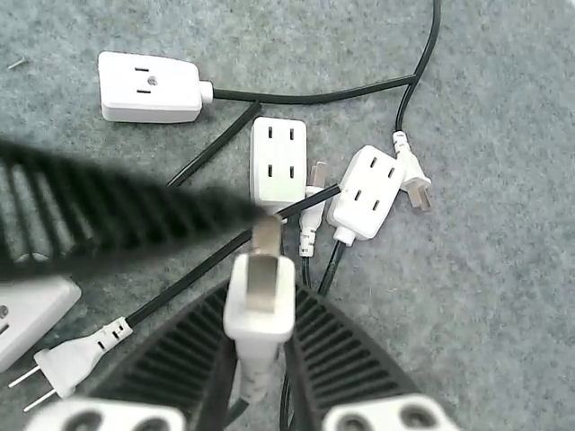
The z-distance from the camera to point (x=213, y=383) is 85 millimeters.
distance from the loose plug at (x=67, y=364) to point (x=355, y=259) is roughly 153 millimeters
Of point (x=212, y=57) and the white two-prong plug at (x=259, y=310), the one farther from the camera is point (x=212, y=57).
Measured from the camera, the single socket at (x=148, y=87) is 208 millimeters away.
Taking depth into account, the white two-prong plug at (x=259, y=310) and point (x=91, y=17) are 218 millimeters apart.
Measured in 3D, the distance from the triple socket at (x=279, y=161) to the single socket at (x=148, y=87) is 77 millimeters.
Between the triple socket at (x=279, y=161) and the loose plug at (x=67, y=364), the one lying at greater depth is the triple socket.
